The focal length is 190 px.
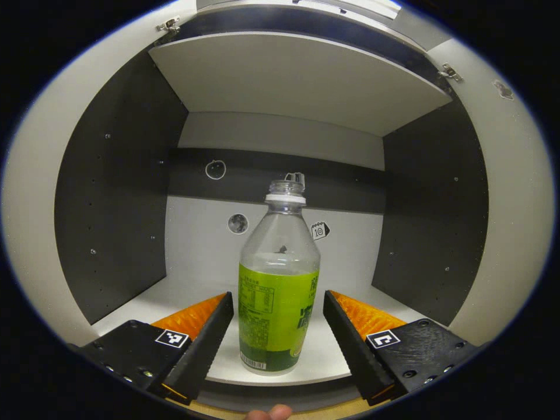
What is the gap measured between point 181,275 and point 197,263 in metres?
0.05

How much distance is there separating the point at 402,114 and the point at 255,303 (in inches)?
16.11

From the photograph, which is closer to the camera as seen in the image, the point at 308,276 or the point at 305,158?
the point at 308,276

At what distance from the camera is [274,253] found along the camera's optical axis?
0.12 m

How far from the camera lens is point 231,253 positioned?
13.51 inches

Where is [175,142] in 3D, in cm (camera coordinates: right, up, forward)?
(-21.2, 15.7, 31.3)

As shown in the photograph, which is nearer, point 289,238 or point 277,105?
point 289,238

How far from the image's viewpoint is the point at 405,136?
0.974 feet

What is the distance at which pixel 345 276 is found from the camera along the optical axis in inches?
14.77

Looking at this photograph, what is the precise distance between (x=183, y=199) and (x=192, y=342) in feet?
1.03

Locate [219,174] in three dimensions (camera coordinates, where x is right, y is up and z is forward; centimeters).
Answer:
(-11.5, 7.6, 33.2)

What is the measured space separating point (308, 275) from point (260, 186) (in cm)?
25.5

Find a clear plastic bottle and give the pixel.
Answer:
[279, 256]

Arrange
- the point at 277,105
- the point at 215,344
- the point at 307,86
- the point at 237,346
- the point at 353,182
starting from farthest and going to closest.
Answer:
the point at 353,182
the point at 277,105
the point at 307,86
the point at 237,346
the point at 215,344

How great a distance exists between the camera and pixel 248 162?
0.34 metres

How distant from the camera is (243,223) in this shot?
13.49 inches

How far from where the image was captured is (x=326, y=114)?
330 mm

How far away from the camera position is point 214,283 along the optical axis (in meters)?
0.34
